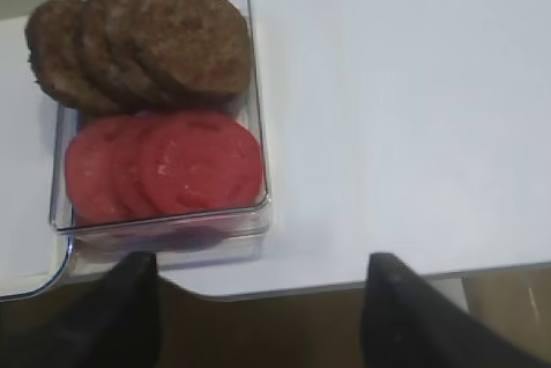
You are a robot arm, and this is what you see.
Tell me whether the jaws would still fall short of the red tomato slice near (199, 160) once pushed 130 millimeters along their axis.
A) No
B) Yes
B
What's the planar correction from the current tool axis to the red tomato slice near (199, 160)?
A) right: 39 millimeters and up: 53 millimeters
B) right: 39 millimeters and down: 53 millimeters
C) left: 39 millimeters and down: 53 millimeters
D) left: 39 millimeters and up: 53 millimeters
C
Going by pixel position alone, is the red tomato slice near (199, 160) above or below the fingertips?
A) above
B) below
A
